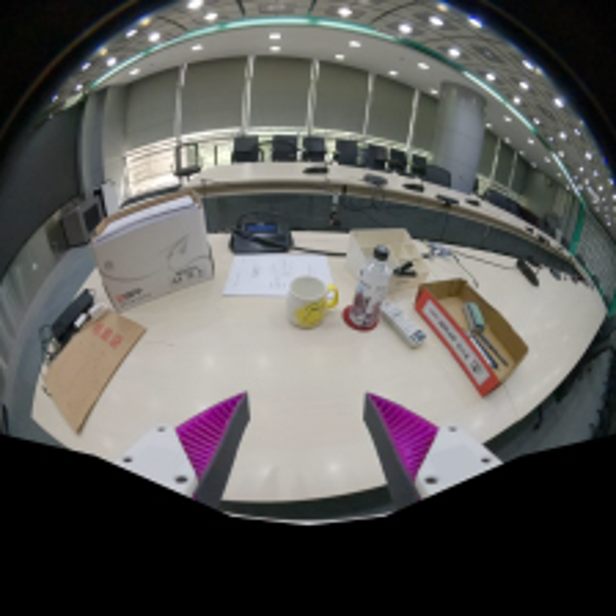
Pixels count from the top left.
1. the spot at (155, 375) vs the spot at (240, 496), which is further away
the spot at (155, 375)
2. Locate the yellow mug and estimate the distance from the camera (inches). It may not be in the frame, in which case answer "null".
(314, 301), 19 inches
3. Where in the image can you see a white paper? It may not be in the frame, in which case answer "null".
(262, 273)
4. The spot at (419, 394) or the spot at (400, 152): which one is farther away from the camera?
the spot at (400, 152)
